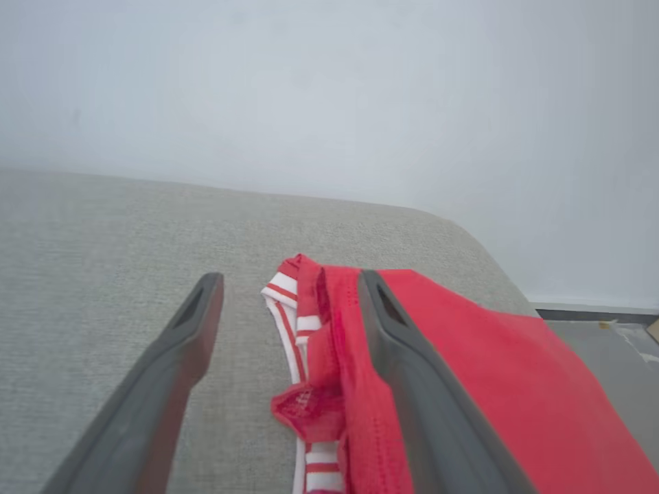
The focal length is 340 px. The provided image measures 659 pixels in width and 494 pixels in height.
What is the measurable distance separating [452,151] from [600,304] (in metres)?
0.591

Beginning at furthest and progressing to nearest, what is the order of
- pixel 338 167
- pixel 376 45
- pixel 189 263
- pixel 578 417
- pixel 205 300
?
pixel 338 167
pixel 376 45
pixel 189 263
pixel 578 417
pixel 205 300

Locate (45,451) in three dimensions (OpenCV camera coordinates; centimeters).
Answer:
(-11.8, 8.5, 12.0)

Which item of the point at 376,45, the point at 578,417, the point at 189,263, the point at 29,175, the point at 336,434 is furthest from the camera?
the point at 376,45

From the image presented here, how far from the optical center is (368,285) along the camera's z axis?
4.01 inches

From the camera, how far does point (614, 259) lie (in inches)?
27.45

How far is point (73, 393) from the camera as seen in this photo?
0.459ft

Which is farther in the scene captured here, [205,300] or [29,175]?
[29,175]

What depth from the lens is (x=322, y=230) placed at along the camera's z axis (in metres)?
0.303

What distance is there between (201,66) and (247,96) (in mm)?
60

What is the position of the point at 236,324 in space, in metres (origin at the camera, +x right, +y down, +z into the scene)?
(-0.056, 0.046, 0.194)

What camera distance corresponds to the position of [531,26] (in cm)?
41.4

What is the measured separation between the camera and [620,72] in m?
0.456

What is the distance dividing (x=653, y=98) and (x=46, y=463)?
731 mm

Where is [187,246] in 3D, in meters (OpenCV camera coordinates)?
(-0.105, -0.001, 0.239)

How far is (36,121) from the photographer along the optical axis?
389 mm

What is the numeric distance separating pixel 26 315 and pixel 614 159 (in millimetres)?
735

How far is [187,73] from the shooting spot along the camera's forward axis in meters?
0.391

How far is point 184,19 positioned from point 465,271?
390 mm

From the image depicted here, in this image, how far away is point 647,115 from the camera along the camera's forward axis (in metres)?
0.500

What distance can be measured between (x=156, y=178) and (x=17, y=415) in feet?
1.270

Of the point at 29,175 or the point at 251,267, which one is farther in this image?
the point at 29,175
